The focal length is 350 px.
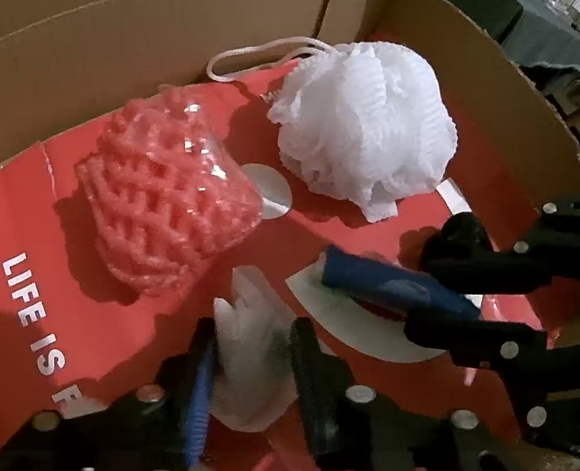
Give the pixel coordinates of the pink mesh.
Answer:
(167,208)

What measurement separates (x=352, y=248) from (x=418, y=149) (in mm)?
56

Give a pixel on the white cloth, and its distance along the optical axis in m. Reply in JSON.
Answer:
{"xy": [252, 374], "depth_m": 0.107}

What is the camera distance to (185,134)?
10.7 centimetres

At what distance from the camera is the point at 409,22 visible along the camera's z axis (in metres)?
0.205

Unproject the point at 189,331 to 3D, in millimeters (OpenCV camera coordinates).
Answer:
(-39, 37, 129)

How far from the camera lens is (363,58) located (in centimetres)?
13.0

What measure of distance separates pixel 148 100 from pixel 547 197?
228mm

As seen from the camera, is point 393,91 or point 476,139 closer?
point 393,91

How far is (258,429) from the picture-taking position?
110 mm

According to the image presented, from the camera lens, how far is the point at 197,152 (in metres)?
0.106

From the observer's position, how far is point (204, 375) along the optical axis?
91mm

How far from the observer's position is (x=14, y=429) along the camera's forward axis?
0.295 feet

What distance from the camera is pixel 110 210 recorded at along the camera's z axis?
0.328 ft

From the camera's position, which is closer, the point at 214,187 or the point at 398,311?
the point at 214,187

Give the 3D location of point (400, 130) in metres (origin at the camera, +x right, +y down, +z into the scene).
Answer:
(0.046, -0.043, 0.136)

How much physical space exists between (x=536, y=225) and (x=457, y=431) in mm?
113

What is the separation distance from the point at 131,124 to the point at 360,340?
0.412 feet

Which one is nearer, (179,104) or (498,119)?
(179,104)
